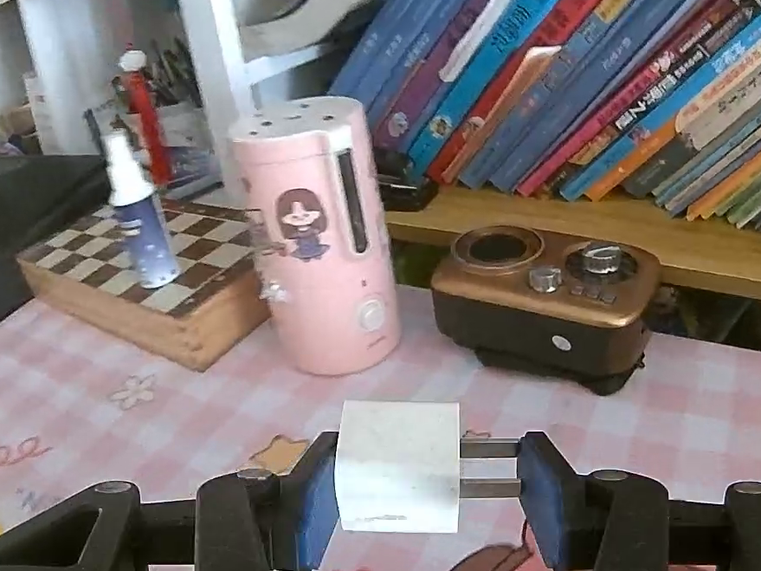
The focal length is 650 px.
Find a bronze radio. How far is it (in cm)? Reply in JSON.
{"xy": [542, 297], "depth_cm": 36.9}
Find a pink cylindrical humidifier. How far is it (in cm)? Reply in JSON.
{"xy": [323, 245], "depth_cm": 36.7}
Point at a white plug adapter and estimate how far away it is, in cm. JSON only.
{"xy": [398, 466], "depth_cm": 12.8}
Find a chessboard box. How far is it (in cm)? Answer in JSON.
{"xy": [192, 329], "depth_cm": 42.2}
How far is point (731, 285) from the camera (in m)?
0.395
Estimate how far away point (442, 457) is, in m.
0.129
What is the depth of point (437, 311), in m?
0.408
